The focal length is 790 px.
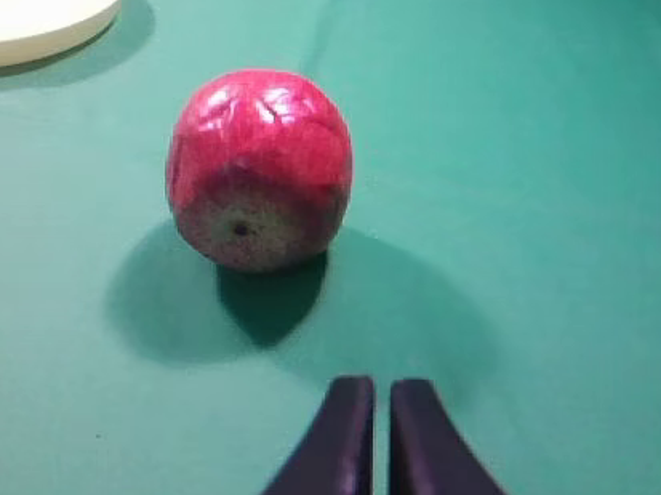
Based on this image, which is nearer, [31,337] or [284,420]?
[284,420]

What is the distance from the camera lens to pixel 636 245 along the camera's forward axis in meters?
0.37

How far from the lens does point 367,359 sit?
311 mm

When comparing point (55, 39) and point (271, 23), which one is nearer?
point (55, 39)

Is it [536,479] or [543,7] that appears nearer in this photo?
[536,479]

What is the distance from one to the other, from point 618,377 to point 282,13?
0.35 m

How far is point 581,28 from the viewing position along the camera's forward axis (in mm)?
557

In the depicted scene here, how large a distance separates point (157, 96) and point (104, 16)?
3.08 inches

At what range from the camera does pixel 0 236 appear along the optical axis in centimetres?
35.4

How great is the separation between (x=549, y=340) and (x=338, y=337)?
0.285ft

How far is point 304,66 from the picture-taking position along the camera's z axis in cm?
48.7

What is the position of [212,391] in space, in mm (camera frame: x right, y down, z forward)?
(-43, 53, 296)

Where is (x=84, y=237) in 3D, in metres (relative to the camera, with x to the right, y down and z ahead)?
(-0.108, -0.005, 0.356)

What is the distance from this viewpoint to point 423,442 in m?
0.10

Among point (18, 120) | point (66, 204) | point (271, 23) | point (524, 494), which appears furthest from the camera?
point (271, 23)

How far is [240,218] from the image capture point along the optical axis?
30.4 centimetres

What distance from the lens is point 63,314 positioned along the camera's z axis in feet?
1.05

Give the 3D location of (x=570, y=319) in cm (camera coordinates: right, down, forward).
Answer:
(10.2, 3.1, 33.3)

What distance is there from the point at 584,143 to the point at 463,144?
7.2 centimetres

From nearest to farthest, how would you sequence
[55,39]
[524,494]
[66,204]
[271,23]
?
[524,494] < [66,204] < [55,39] < [271,23]

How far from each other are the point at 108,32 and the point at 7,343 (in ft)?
0.85

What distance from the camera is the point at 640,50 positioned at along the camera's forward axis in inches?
21.10

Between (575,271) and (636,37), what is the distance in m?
0.28
